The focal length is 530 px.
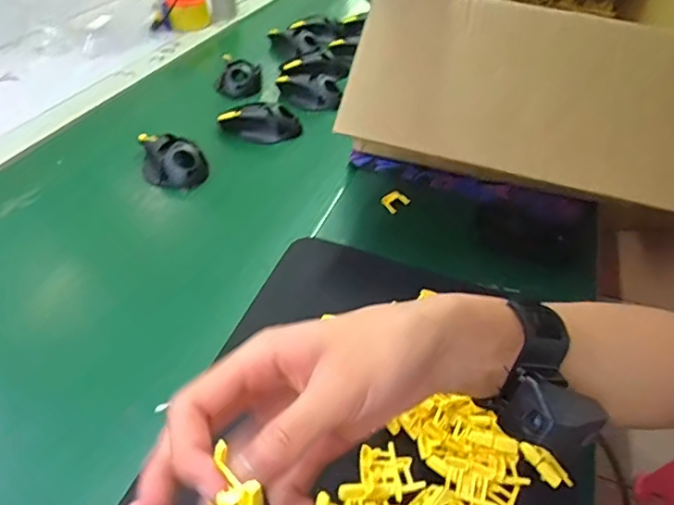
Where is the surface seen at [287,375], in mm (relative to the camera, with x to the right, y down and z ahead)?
(-24, 60, 256)

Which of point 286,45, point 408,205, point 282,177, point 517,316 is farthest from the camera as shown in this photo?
point 286,45

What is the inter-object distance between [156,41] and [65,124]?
13.69 inches

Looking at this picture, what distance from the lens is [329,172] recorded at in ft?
2.260

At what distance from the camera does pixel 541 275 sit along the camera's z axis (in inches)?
21.34

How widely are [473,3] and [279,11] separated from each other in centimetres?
62.3

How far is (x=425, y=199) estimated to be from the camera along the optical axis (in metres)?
0.630

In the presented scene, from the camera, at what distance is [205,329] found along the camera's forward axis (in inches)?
27.41

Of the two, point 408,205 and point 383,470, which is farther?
point 408,205

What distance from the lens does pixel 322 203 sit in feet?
2.196

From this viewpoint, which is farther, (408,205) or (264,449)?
(408,205)

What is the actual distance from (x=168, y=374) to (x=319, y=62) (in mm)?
538

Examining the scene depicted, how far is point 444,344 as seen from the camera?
11.36 inches

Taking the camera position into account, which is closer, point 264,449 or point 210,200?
point 264,449

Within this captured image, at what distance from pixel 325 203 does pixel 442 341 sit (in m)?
0.405

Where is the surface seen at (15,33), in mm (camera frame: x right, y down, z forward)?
(-551, -375, 931)

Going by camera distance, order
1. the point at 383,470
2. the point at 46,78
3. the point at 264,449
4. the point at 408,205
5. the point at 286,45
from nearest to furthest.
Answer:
1. the point at 264,449
2. the point at 383,470
3. the point at 408,205
4. the point at 46,78
5. the point at 286,45

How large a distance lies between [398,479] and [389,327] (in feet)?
0.530

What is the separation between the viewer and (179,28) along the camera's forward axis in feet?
3.348

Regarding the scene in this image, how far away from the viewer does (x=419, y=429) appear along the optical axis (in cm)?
39.9

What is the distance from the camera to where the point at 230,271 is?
67.9 centimetres

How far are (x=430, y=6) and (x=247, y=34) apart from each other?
637mm

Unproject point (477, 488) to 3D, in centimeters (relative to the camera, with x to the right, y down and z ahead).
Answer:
(9.8, 16.4, 36.4)
